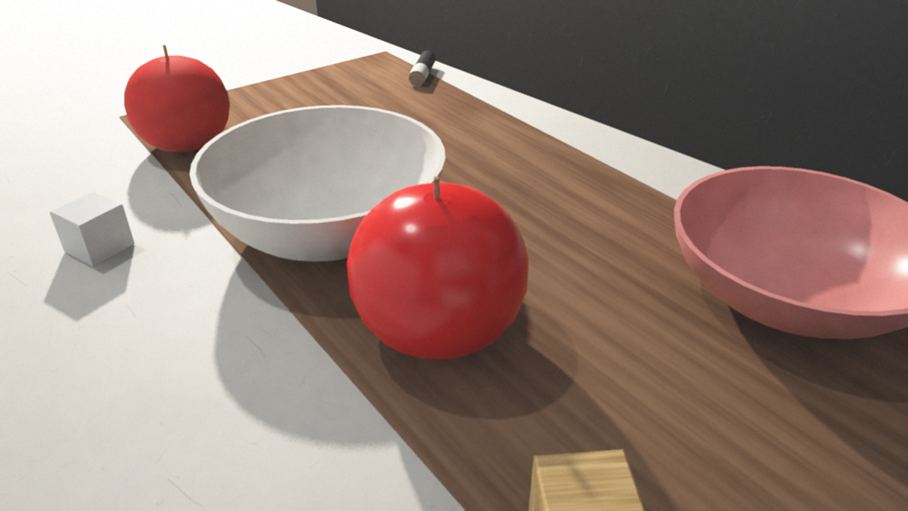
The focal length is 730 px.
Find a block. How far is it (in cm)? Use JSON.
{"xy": [92, 228], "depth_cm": 40.0}
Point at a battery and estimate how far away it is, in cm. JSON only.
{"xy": [422, 68], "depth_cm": 61.9}
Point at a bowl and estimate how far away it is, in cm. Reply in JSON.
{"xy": [799, 250], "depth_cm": 41.1}
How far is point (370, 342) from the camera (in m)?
0.35
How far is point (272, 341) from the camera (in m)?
0.36
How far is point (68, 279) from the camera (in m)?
0.40
